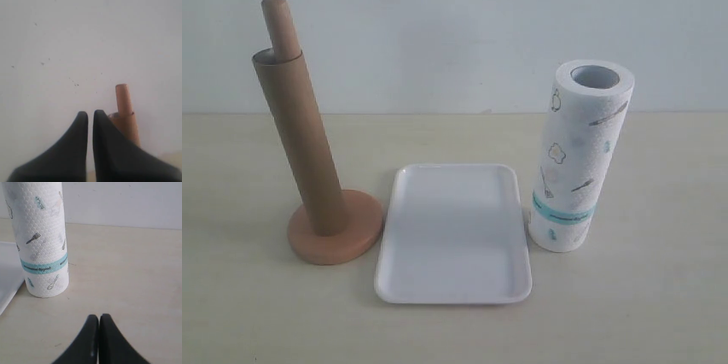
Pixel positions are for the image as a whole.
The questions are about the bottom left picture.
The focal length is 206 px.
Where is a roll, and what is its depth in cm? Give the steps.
Pixel: (40, 240)
Opposite edges: (15, 240), (66, 236)
Size in the image = √((66 - 15)² + (240 - 236)²) = 51 px
Actual size ≈ 7.9 cm
Distance from the camera = focal length × actual size / size in the image = 206 × 7.9 / 51 = 31.9 cm
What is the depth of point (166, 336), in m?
0.317
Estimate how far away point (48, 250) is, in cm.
33.1
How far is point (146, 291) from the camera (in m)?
0.404
